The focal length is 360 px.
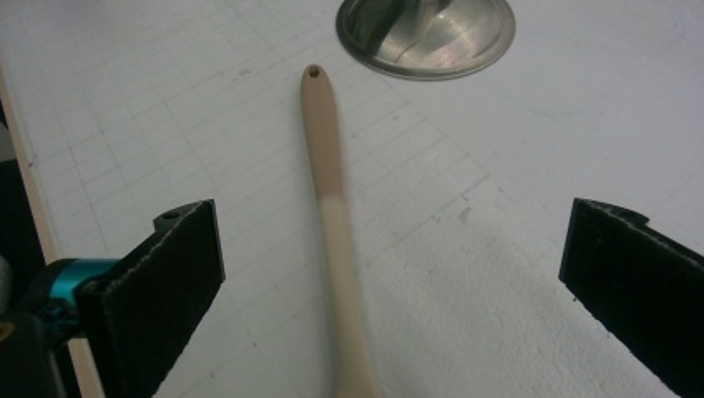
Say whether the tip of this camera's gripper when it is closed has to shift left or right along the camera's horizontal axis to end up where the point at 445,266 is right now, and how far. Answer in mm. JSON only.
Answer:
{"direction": "right", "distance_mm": 42}

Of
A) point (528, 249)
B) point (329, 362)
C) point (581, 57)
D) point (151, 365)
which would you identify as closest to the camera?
point (151, 365)

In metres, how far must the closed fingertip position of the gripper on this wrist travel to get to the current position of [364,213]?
0.103

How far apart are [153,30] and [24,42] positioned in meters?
0.118

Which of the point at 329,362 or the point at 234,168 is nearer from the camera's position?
the point at 329,362

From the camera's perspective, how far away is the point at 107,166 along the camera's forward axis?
0.245 metres

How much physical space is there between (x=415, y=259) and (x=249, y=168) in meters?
0.121

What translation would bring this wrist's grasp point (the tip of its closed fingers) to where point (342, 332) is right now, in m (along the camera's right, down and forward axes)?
(-0.013, 0.061, 0.069)

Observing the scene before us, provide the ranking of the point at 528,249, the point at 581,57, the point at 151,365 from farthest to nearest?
the point at 581,57 > the point at 528,249 > the point at 151,365

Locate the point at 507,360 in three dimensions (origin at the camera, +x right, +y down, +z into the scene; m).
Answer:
(0.074, 0.078, 0.172)

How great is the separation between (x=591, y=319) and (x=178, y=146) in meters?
0.268

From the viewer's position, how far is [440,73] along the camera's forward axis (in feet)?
0.869

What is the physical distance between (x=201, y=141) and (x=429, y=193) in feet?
0.520

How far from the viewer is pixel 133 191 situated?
233 mm

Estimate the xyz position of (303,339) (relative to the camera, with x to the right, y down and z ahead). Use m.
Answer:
(-0.025, 0.071, 0.182)

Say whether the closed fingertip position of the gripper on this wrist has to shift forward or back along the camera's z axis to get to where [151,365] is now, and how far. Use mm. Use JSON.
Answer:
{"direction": "back", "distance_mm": 48}

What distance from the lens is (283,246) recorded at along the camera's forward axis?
208mm

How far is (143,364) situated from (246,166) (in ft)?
0.607

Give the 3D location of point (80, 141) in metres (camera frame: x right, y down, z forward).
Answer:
(-0.195, -0.041, 0.258)

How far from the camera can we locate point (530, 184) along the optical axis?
8.60 inches

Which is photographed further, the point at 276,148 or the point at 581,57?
the point at 581,57

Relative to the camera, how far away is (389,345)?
0.178 m

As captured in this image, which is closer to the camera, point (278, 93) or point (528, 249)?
point (528, 249)

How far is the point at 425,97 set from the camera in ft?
0.851

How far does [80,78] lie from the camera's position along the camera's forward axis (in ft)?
0.959

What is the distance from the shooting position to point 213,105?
0.268 meters

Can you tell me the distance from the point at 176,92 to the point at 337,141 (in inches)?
5.48
